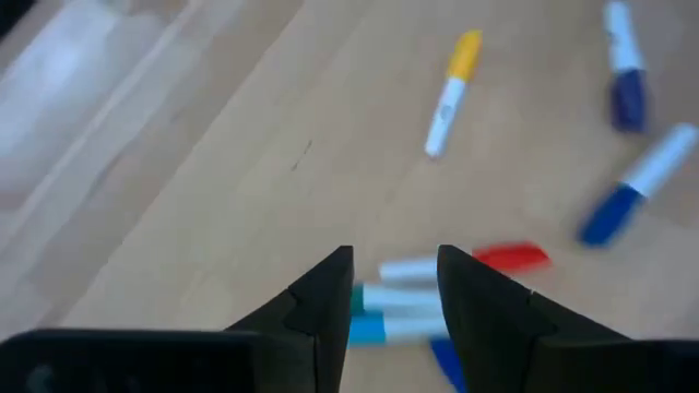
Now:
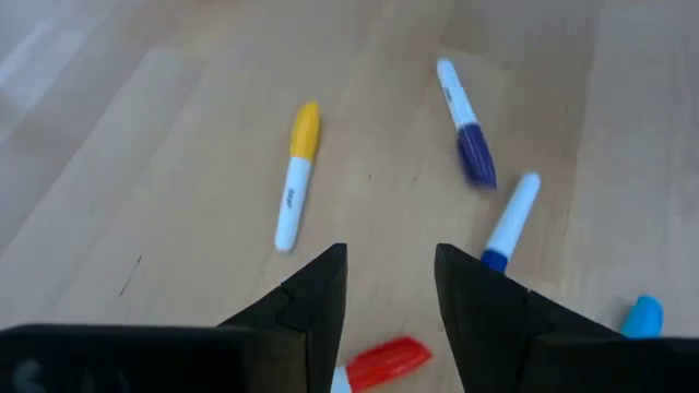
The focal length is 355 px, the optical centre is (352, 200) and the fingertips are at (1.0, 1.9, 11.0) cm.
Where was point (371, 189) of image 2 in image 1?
[515, 119]
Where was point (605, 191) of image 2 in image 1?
out of view
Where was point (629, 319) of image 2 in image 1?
out of view
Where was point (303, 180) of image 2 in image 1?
[457, 98]
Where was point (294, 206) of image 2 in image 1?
[447, 119]
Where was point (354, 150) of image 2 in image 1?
[505, 82]
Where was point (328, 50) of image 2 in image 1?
out of view
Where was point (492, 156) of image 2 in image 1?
[648, 101]
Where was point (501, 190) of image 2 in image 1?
[648, 136]
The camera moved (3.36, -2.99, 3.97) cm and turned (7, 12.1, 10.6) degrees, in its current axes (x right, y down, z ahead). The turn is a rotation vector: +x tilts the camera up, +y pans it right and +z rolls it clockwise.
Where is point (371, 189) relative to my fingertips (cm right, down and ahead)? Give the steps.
In image 1: (515, 119)
Lens distortion: small
Without the rotation = (515, 119) rotated by (-7, -12.1, -10.6) degrees = (417, 148)
Parallax in x = 417 - 371 = 46 px
Pixels from centre = 417 - 352 = 65 px
Depth = (focal length × move right - pixels from centre × move ahead) / parallax = (355 × 3.36 - 65 × 3.97) / 46 = (1192.8 - 258.05) / 46 = 934.75 / 46 = 20.3 cm
Right of the camera = (x - centre x) × depth / focal length = (371 - 352) × 20.3 / 355 = 1.1 cm
Down from the camera = (y - centre y) × depth / focal length = (189 - 200) × 20.3 / 355 = -0.6 cm
Offset = (right, down, depth) - fingertips = (1.1, -0.6, 20.3) - (1.0, 1.9, 11.0) = (0.1, -2.5, 9.3) cm
Is that point where the fingertips would close? no
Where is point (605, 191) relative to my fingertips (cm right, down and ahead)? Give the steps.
In image 1: out of view, so can't triangulate
Estimated depth ≈ 19.2 cm
Right of the camera ≈ 13.9 cm
Down from the camera ≈ -0.5 cm
Offset = (right, down, depth) - fingertips = (13.9, -0.5, 19.2) - (1.0, 1.9, 11.0) = (12.9, -2.4, 8.2) cm
Is that point where the fingertips would close? no
